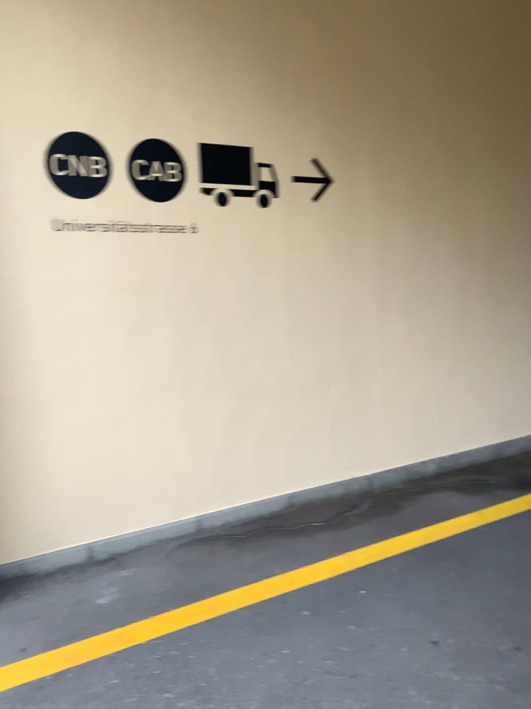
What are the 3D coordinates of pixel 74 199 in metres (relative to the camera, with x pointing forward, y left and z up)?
(2.97, 0.96, 0.74)

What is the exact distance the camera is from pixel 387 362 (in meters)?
3.98

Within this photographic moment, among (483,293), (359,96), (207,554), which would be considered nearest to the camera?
(207,554)

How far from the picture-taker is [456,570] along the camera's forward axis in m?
2.90

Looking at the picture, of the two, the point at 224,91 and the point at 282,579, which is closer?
the point at 282,579

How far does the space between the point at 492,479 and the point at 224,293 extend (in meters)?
2.32

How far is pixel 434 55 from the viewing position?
3912 millimetres

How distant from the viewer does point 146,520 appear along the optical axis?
331 centimetres

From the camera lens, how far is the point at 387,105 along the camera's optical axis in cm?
378

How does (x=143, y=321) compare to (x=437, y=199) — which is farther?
(x=437, y=199)

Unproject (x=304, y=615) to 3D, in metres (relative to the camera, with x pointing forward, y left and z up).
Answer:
(2.55, -0.17, -1.16)

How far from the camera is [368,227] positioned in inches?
150

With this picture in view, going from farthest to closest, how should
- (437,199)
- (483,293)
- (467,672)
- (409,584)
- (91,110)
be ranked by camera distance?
(483,293), (437,199), (91,110), (409,584), (467,672)

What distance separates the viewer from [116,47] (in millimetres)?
2984

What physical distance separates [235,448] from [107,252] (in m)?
1.35

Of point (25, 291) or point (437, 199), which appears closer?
point (25, 291)

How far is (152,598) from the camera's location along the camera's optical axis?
2.73 metres

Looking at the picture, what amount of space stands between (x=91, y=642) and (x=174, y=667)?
396mm

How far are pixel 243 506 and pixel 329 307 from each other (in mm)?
1344

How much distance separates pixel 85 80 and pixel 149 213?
71cm

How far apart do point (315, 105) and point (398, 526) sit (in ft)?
8.35

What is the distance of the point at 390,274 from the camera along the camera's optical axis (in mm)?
3926

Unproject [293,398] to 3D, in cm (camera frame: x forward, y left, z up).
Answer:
(367, -18, -32)
